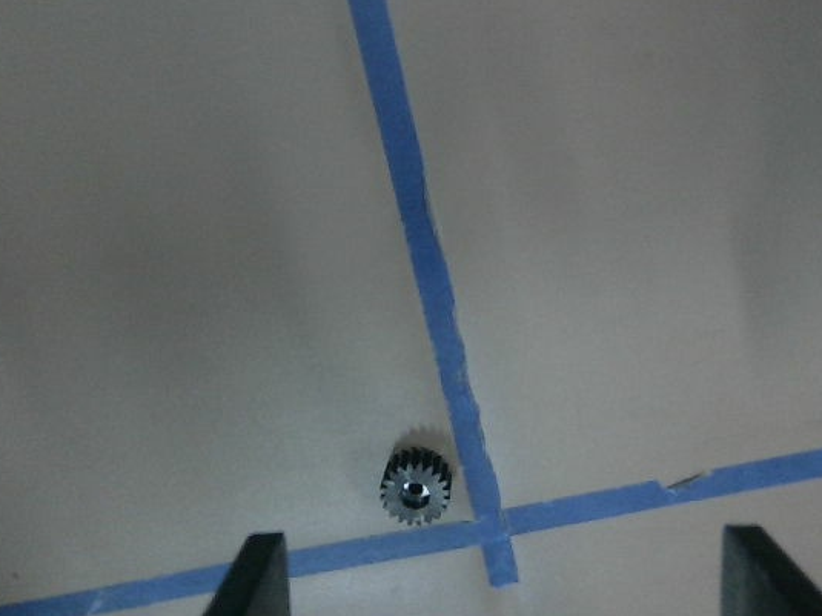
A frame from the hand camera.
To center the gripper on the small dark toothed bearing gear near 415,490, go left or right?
Left
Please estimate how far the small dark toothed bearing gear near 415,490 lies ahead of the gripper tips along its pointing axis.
6.3 centimetres
